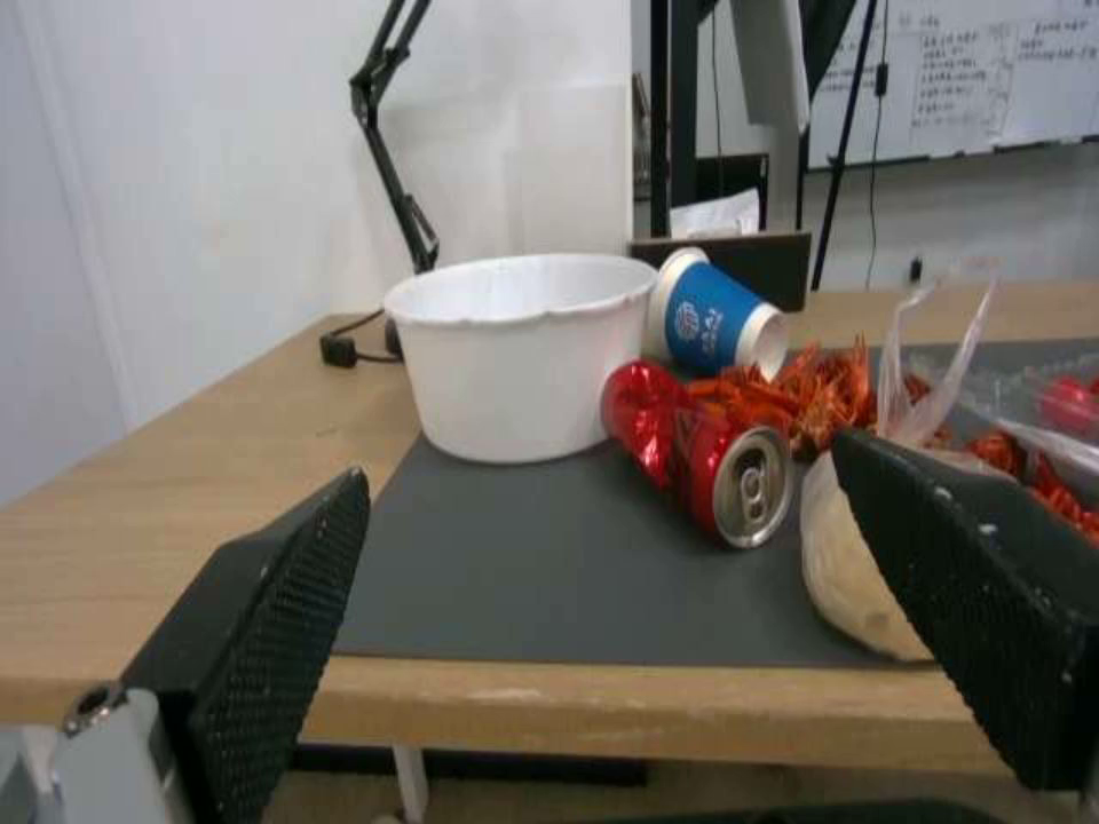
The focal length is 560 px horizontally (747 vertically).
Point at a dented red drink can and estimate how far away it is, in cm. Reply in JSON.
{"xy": [727, 470], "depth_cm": 29.7}
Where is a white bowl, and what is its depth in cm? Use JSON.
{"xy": [513, 341], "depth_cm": 37.4}
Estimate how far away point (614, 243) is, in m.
0.789
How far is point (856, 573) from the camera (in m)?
0.231
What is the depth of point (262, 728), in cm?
7.9
